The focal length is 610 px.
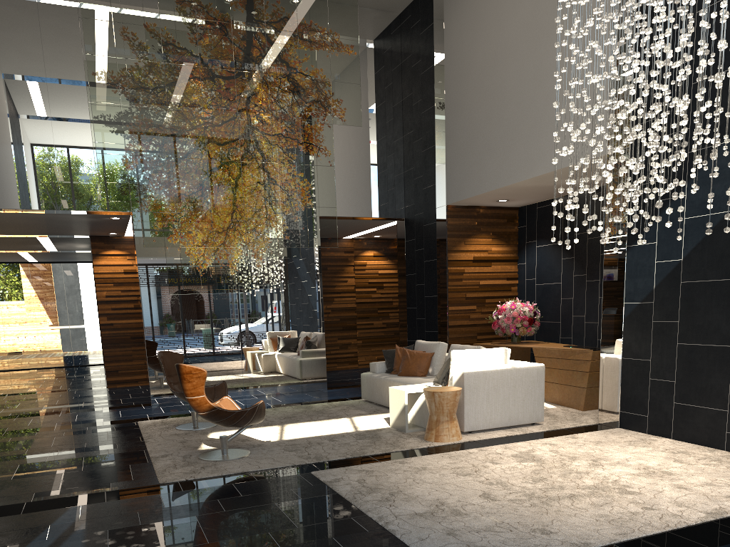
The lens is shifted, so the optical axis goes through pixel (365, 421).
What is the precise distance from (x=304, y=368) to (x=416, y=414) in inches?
147

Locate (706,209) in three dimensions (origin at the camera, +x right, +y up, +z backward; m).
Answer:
(2.95, 1.83, -5.31)

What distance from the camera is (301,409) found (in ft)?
27.6

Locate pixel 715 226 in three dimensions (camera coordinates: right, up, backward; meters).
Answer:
(2.99, 1.67, -5.25)

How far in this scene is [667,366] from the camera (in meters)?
5.85

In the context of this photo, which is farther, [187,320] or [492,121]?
[187,320]

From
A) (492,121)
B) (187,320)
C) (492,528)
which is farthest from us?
(187,320)

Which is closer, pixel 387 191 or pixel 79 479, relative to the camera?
pixel 79 479

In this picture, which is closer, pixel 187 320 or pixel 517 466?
pixel 517 466

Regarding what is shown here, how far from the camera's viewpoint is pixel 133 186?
7.88 meters

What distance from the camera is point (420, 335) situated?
10.3 m

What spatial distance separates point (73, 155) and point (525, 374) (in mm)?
6720

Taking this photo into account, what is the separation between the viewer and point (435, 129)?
9.21 meters

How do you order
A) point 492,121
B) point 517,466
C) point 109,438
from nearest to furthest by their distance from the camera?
point 517,466
point 109,438
point 492,121

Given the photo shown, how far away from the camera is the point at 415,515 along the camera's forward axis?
13.2ft

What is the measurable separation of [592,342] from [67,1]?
27.3 ft

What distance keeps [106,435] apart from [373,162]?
6.12m

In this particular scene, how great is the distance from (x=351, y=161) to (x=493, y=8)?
3.02 metres

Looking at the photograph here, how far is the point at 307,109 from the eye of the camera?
8574 millimetres

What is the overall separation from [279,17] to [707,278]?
6.55m

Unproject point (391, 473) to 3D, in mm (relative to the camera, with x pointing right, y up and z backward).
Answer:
(219, -434, -5039)

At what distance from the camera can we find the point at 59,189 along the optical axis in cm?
835

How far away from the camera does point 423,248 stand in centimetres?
993
